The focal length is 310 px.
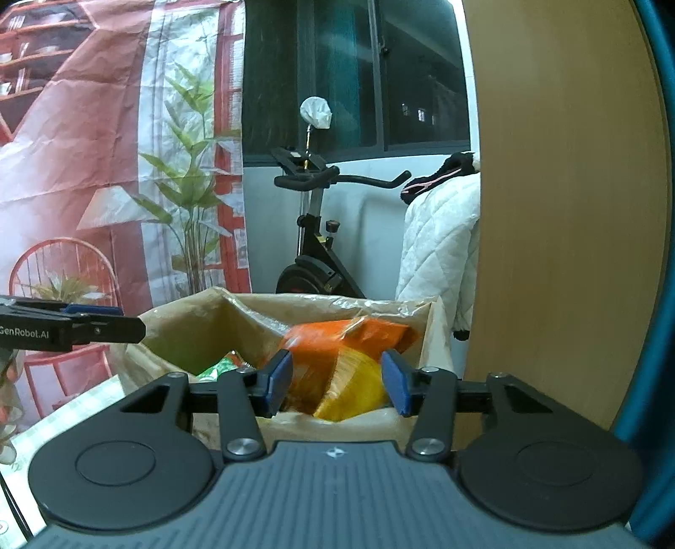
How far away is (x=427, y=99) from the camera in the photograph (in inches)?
47.57

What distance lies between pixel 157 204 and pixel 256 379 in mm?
1012

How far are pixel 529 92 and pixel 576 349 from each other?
39.8 cm

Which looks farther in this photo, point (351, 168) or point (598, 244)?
point (351, 168)

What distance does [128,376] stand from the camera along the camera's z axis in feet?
0.76

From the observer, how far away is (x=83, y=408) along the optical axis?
0.43m

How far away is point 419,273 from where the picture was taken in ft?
2.30

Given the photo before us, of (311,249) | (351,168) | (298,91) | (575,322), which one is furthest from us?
(298,91)

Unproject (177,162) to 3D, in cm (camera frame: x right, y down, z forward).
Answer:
(-52.4, -39.3, 91.3)

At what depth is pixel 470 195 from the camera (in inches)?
24.36

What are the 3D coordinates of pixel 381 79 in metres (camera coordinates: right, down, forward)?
(0.237, -1.000, 1.333)

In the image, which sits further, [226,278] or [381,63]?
[381,63]

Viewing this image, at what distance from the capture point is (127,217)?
0.83m

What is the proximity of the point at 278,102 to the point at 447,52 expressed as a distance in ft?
3.30

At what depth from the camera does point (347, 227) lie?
1.53 meters

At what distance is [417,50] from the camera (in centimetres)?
116.9

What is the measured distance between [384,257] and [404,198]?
0.45 meters

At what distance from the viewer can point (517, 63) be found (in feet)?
1.10

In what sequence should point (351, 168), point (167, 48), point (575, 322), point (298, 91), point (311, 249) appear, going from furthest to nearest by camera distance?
point (298, 91)
point (351, 168)
point (311, 249)
point (167, 48)
point (575, 322)

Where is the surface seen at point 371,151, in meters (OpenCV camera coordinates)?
(0.186, -0.639, 1.476)

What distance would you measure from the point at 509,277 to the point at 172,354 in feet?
1.60

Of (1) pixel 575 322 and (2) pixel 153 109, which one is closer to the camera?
(1) pixel 575 322

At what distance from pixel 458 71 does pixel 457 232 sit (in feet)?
3.10
